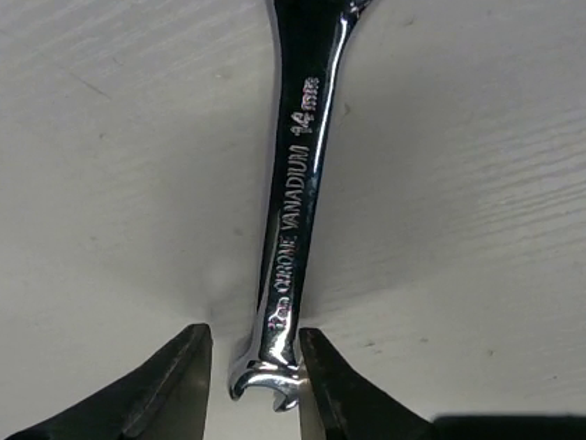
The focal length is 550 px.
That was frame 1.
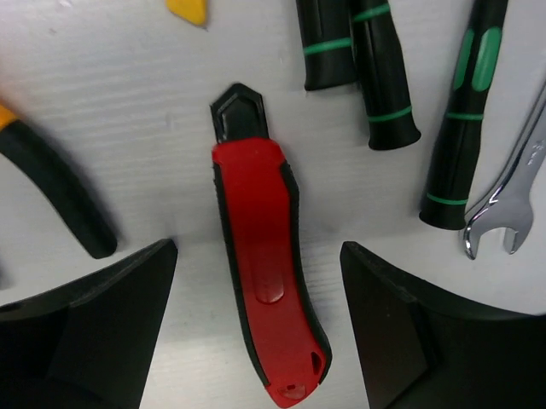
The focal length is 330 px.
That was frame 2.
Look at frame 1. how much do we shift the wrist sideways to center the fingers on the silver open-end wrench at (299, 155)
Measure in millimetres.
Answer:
11 to the right
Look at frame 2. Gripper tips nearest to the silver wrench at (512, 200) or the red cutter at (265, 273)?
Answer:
red cutter
